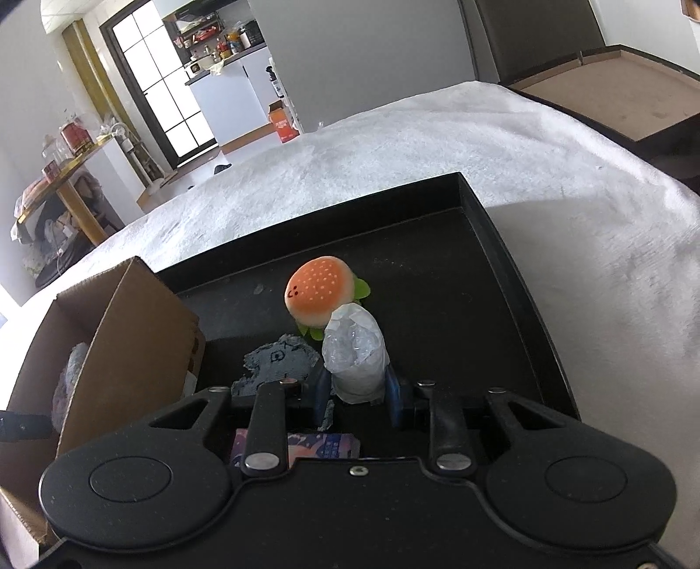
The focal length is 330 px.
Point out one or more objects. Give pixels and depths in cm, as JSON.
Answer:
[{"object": "grey fabric plush", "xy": [280, 363], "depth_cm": 17.9}, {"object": "black tray", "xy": [481, 280], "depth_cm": 19.6}, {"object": "burger plush", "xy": [319, 295], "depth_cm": 18.9}, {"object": "purple packet", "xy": [319, 446], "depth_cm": 13.9}]

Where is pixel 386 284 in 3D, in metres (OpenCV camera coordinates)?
(0.019, -0.002, 0.216)

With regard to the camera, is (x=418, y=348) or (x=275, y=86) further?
(x=275, y=86)

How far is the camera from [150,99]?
2.149 metres

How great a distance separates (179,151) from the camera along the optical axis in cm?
258.2

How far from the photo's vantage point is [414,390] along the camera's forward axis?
0.096 meters

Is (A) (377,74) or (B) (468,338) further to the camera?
(A) (377,74)

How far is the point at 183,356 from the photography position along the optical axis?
197 mm

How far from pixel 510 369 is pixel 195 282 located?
27.4 centimetres

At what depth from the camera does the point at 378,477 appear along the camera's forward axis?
0.053 metres

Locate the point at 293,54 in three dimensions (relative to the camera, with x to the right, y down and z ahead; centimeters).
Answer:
(-27.1, -97.1, 108.0)

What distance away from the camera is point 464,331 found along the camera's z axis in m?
0.176

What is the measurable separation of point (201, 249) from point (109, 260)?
0.322 meters

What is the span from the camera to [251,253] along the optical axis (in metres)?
0.267

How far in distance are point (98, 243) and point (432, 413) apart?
133.0 cm

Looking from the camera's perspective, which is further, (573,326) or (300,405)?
(573,326)

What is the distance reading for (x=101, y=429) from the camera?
0.115 metres

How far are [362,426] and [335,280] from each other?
8.5cm
